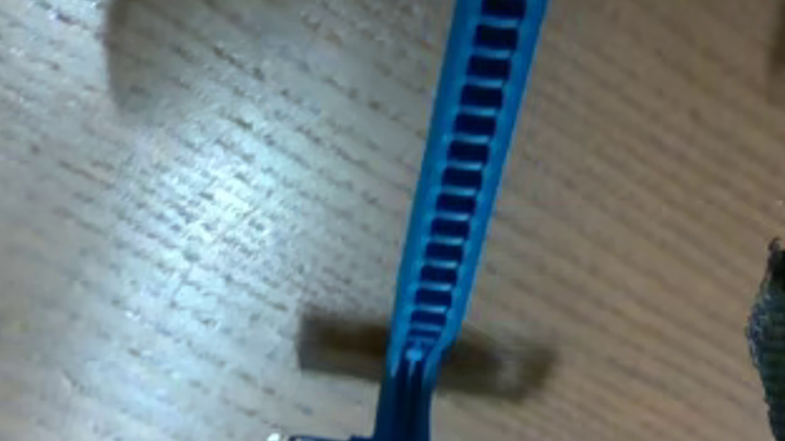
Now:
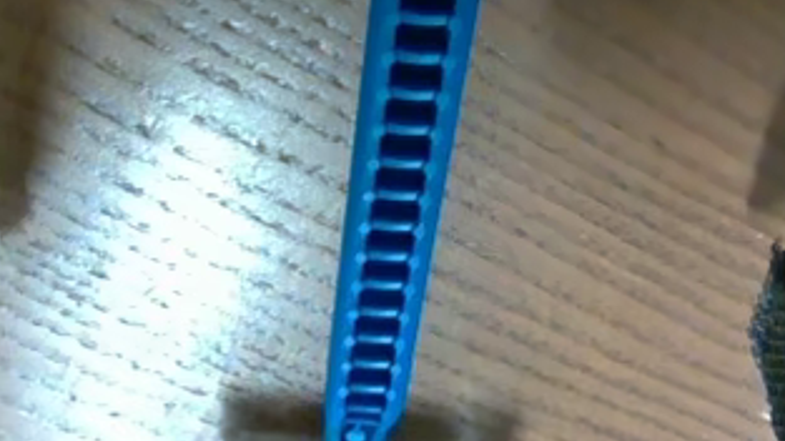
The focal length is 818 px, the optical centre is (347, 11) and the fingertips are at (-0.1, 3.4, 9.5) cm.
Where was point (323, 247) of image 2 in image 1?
[399, 185]
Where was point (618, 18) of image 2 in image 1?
[666, 1]
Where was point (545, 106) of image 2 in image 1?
[599, 74]
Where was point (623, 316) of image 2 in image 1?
[653, 267]
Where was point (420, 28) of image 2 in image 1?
[495, 29]
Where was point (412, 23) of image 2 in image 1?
[489, 25]
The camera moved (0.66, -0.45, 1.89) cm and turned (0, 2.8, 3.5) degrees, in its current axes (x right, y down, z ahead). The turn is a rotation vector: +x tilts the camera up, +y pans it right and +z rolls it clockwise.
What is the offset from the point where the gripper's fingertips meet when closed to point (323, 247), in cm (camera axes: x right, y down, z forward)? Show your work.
Same point in image 1: (399, 185)
Lens distortion: small
Without the rotation = (399, 185) rotated by (0, -2.8, -3.5) degrees = (369, 182)
Parallax in y = 182 - 247 = -65 px
Pixels from centre = 182 - 11 = 171 px
Depth = (focal length * move down - pixels from centre * move ahead) / parallax = (818 * (-0.45) - 171 * 1.89) / (-65) = (-368.1 - 323.19) / (-65) = -691.29 / (-65) = 10.6 cm
Right of the camera = (x - centre x) * depth / focal length = (323 - 347) * 10.6 / 818 = -0.3 cm
Down from the camera = (y - centre y) * depth / focal length = (247 - 11) * 10.6 / 818 = 3.1 cm
From the fingertips = (right, down, depth) - fingertips = (-0.3, 3.1, 10.6) - (-0.1, 3.4, 9.5) = (-0.2, -0.3, 1.1) cm
Would the fingertips close on that exact spot? maybe
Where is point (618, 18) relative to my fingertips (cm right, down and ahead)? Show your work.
Same point in image 1: (666, 1)
Lens distortion: small
Without the rotation = (666, 1) rotated by (0, -2.8, -3.5) degrees = (620, -17)
Parallax in y = -17 - 18 = -35 px
Pixels from centre = -17 - 11 = -28 px
Depth = (focal length * move down - pixels from centre * move ahead) / parallax = (818 * (-0.45) - (-28) * 1.89) / (-35) = (-368.1 - (-52.92)) / (-35) = -315.18 / (-35) = 9.0 cm
Right of the camera = (x - centre x) * depth / focal length = (618 - 347) * 9.0 / 818 = 3.0 cm
Down from the camera = (y - centre y) * depth / focal length = (18 - 11) * 9.0 / 818 = 0.1 cm
From the fingertips = (right, down, depth) - fingertips = (3.0, 0.1, 9.0) - (-0.1, 3.4, 9.5) = (3.1, -3.3, -0.5) cm
Would the fingertips close on that exact spot? no
